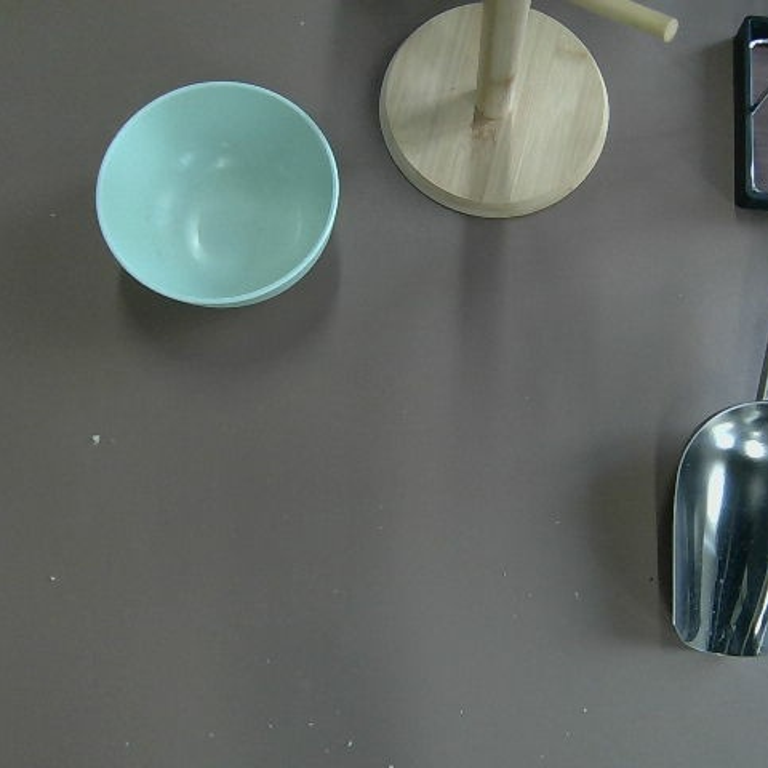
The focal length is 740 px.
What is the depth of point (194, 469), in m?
0.440
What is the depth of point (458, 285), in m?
0.468
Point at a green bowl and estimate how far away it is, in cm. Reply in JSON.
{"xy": [220, 176], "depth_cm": 45.8}
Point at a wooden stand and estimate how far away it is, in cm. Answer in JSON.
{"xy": [493, 92], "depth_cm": 44.8}
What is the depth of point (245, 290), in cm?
43.7
